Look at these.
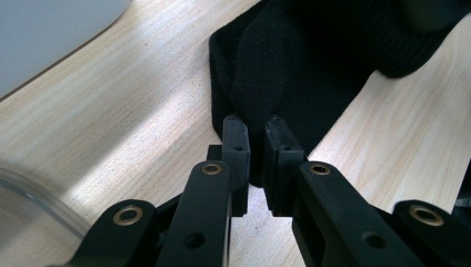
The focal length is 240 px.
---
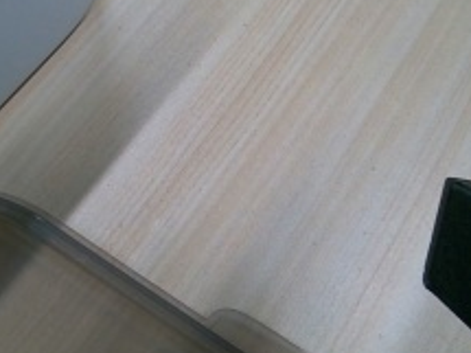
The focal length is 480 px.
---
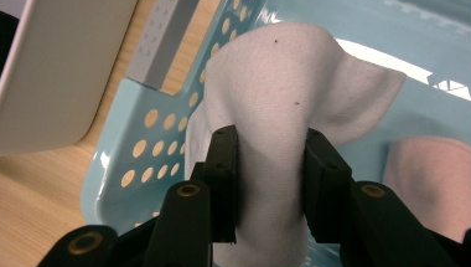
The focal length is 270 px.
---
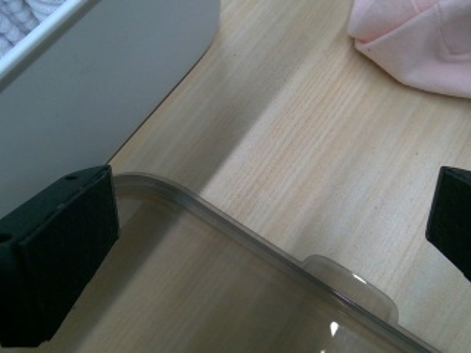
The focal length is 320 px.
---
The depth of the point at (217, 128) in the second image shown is 16.7 centimeters.
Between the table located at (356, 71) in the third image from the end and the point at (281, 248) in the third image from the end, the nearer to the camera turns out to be the point at (281, 248) in the third image from the end.
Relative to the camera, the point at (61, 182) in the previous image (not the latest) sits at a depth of 21.5 centimeters.
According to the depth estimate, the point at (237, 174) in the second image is 16.3 centimeters from the camera.
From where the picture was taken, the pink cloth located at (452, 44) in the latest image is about 14.3 centimeters away.
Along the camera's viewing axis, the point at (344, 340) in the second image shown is 14.9 centimeters out.
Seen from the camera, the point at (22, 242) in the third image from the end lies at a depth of 14.1 centimeters.
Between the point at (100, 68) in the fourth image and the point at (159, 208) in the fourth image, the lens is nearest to the point at (100, 68) in the fourth image.
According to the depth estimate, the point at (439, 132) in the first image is 17.0 centimeters from the camera.
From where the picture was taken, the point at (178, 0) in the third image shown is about 10.8 centimeters away.
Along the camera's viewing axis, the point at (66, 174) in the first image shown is 9.6 centimeters out.
